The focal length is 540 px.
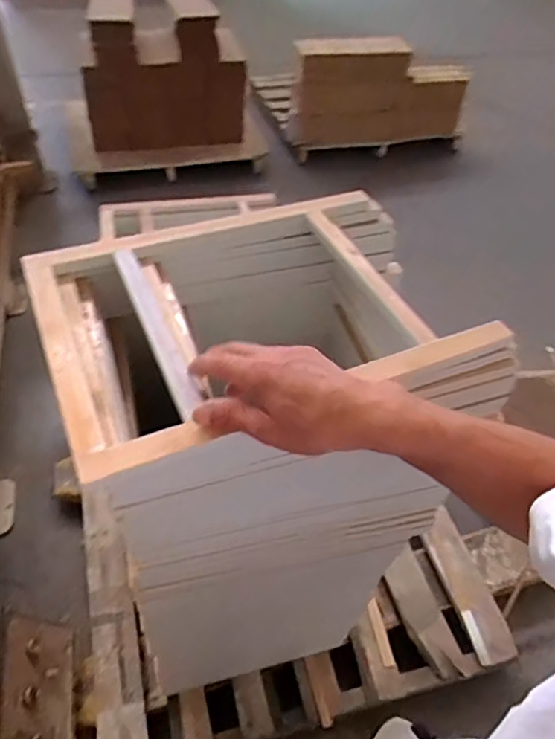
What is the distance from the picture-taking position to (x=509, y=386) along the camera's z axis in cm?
53.4

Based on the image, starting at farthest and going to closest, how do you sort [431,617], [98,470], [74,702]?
[431,617] > [74,702] > [98,470]

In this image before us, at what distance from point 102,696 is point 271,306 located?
3.310ft

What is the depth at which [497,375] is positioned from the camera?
1.700 feet

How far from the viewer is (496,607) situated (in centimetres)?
139.8

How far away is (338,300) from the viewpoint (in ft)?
2.380

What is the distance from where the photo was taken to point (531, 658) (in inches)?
55.46

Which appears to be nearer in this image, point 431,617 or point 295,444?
point 295,444

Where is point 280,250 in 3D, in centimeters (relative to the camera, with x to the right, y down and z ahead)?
(0.3, -14.6, 66.1)

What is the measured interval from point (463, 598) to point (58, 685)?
38.96 inches

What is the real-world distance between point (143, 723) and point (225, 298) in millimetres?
1005

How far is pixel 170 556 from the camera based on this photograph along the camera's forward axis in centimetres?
65.4

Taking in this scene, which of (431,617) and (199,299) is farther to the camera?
(431,617)

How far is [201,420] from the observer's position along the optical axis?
40.2 cm

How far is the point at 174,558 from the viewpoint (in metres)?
0.657

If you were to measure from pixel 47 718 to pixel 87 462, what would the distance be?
0.997m

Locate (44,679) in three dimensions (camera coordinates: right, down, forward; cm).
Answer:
(-48.8, 65.0, 112.5)

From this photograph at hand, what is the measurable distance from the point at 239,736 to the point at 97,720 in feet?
1.035

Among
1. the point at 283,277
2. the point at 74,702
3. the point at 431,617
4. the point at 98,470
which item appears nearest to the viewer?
the point at 98,470

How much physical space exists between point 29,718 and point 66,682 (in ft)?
0.479

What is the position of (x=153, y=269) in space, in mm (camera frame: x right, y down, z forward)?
(-131, -106, 570)

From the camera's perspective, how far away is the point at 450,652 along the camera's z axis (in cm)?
131.3

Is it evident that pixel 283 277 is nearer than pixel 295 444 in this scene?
No
